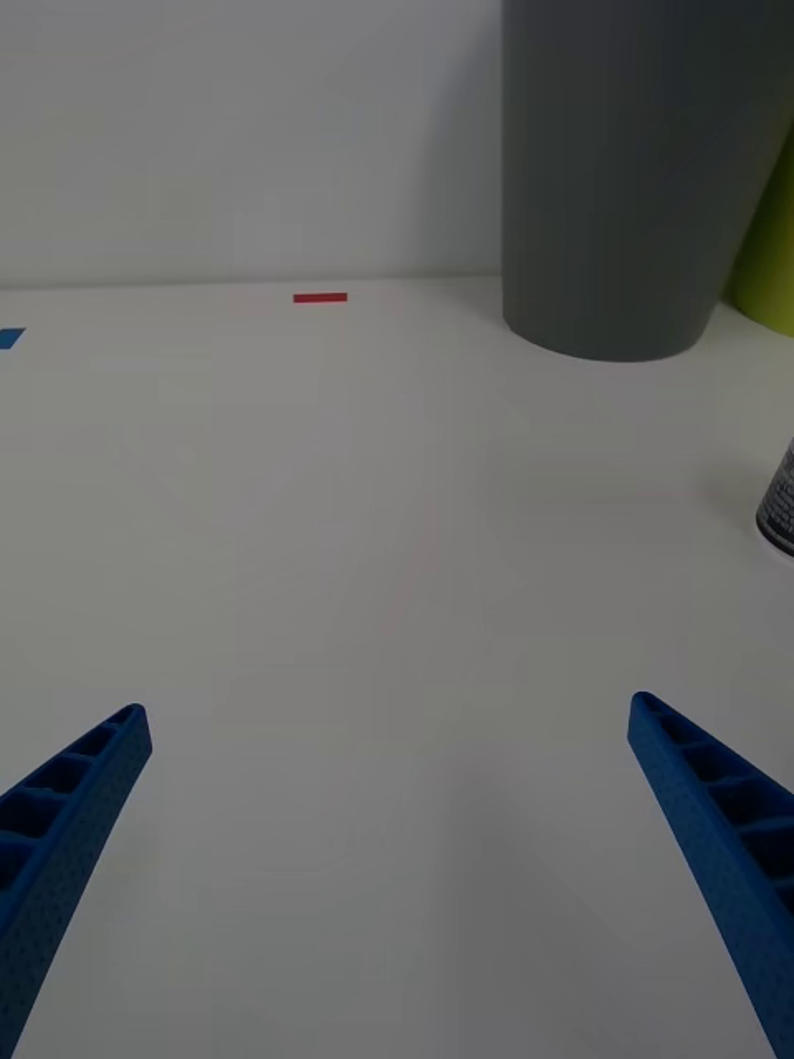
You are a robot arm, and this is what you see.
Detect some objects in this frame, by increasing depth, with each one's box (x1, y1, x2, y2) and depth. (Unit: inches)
dark gray bin: [503, 0, 794, 361], 14.4 in
red tape strip: [293, 293, 347, 304], 21.7 in

